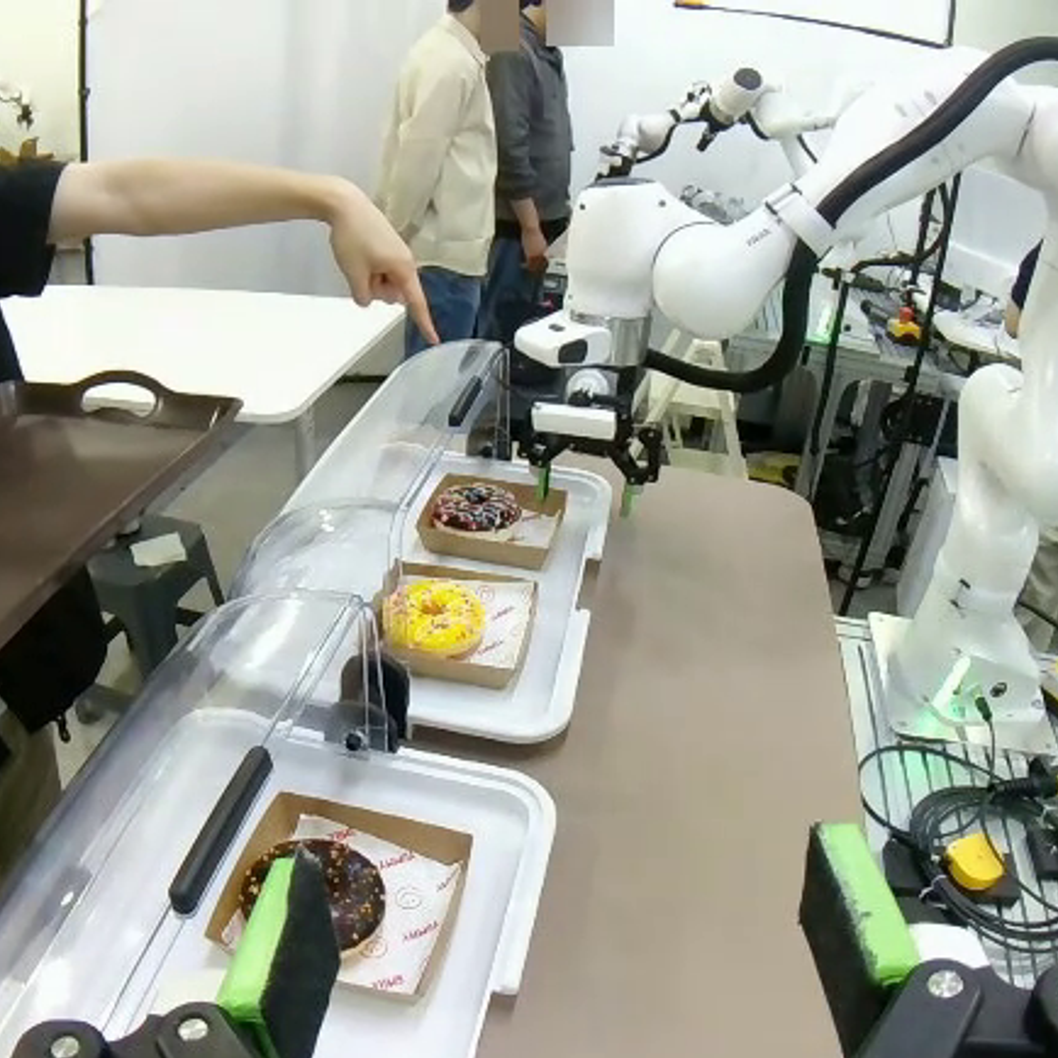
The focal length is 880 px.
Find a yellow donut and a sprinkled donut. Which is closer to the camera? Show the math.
Yellow donut: pixel (432, 615), depth ≈ 77.9 cm
Sprinkled donut: pixel (476, 505), depth ≈ 93.6 cm
Comparison: 77.9 < 93.6
Answer: yellow donut
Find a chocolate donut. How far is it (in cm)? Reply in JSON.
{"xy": [357, 895], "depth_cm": 53.5}
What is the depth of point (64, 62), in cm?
268.1
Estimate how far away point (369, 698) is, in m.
0.62
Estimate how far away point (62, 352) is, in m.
1.38
